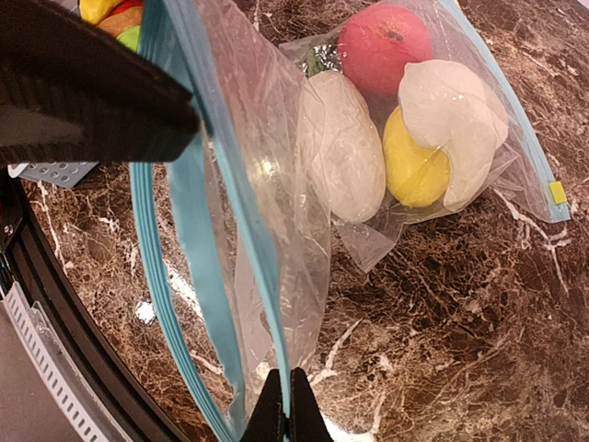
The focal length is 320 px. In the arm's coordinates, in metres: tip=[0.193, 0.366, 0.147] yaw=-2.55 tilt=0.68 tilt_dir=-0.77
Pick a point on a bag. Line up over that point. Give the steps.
Bag: at (418, 83)
Where the gripper would land: (317, 330)
Error right in the image ≈ 0.071 m
Error up in the image ≈ 0.147 m
Image right, in the arm's axes = (cos(yaw), sin(yaw)) = (cos(-2.55), sin(-2.55)) = (-0.830, -0.558)
Image up, in the arm's axes = (-sin(yaw), cos(yaw)) = (0.558, -0.830)
Move = error right × image right + error up × image up = 0.071 × (-0.830, -0.558) + 0.147 × (0.558, -0.830) = (0.023, -0.162) m
Goal = tip + move = (0.193, 0.366) + (0.023, -0.162) = (0.216, 0.204) m
Length of the move = √(0.023² + (-0.162)²) = 0.164 m
Lined up already (within 0.02 m)? 0.164 ≥ 0.02, so no
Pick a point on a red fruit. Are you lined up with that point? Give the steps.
Red fruit: at (385, 37)
Where the gripper would land: (317, 330)
Error right in the image ≈ 0.060 m
Error up in the image ≈ 0.199 m
Image right, in the arm's axes = (cos(yaw), sin(yaw)) = (cos(-2.55), sin(-2.55)) = (-0.830, -0.558)
Image up, in the arm's axes = (-sin(yaw), cos(yaw)) = (0.558, -0.830)
Move = error right × image right + error up × image up = 0.060 × (-0.830, -0.558) + 0.199 × (0.558, -0.830) = (0.061, -0.199) m
Goal = tip + move = (0.193, 0.366) + (0.061, -0.199) = (0.254, 0.167) m
Length of the move = √(0.061² + (-0.199)²) = 0.208 m
Lined up (within 0.02 m)? 0.208 ≥ 0.02, so no
